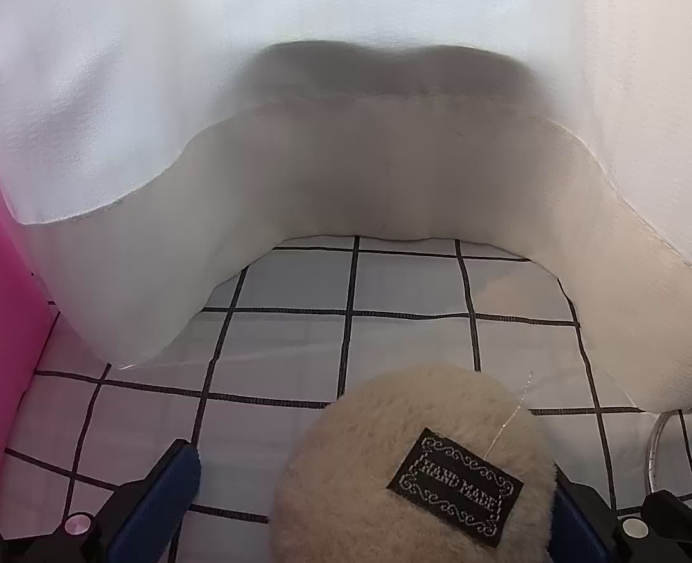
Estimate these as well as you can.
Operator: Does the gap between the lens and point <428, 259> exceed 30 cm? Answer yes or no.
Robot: no
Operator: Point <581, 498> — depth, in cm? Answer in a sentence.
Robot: In camera coordinates, point <581, 498> has a depth of 6.9 cm.
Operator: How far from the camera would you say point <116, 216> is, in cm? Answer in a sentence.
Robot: Seen from the camera, point <116, 216> lies at a depth of 9.8 cm.
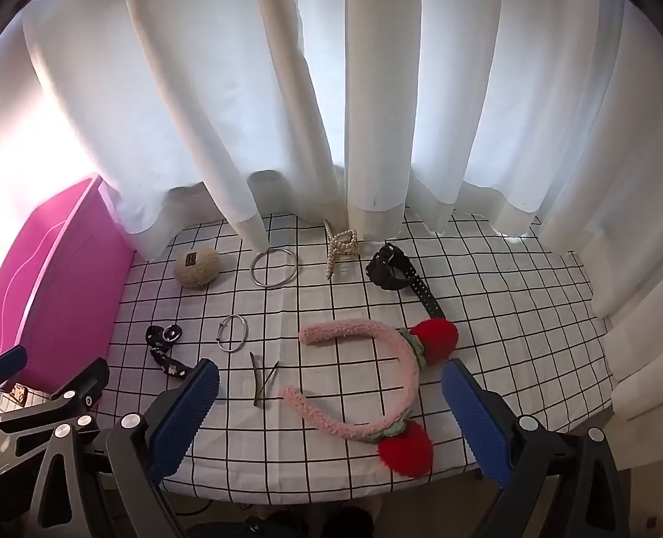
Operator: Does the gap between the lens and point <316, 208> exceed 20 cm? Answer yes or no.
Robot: yes
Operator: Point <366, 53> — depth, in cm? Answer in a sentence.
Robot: In camera coordinates, point <366, 53> has a depth of 22.1 cm.
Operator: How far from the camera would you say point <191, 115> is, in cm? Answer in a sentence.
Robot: Seen from the camera, point <191, 115> lies at a depth of 24.7 cm.
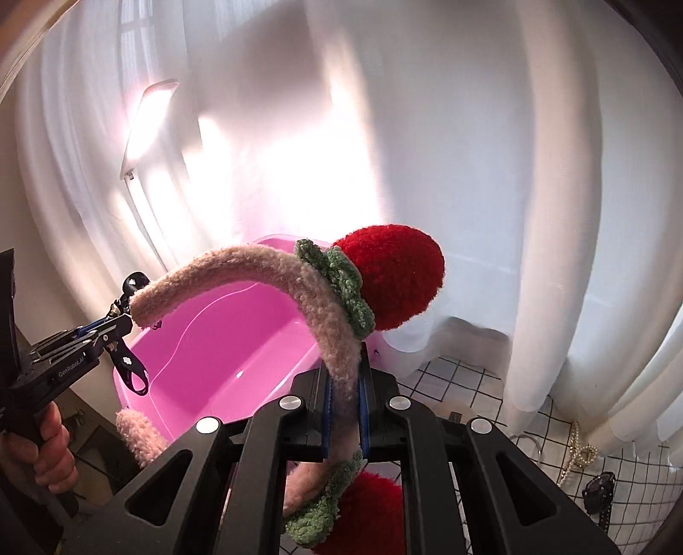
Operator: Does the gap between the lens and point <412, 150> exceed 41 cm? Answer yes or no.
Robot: no
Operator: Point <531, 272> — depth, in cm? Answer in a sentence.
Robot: In camera coordinates, point <531, 272> has a depth of 19.9 cm.
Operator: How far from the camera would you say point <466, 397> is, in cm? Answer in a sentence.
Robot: Seen from the camera, point <466, 397> lies at a depth of 35.6 cm.
